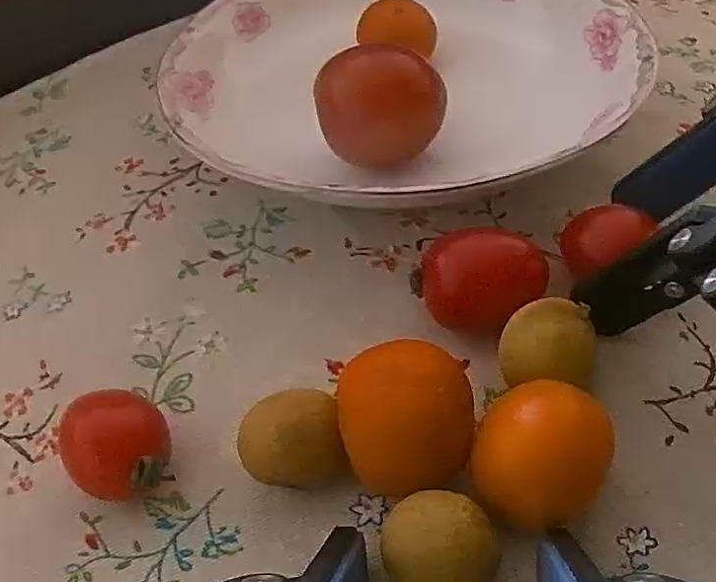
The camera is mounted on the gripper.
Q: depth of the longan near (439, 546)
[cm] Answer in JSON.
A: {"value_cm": 14.8}
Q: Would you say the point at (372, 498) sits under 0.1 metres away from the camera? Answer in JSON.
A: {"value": false}
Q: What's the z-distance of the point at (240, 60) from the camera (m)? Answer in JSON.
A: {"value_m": 0.295}
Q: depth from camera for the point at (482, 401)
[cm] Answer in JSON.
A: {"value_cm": 19.4}
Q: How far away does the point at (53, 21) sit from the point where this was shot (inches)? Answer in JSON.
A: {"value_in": 13.0}
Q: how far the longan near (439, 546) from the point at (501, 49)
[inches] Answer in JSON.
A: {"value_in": 8.7}
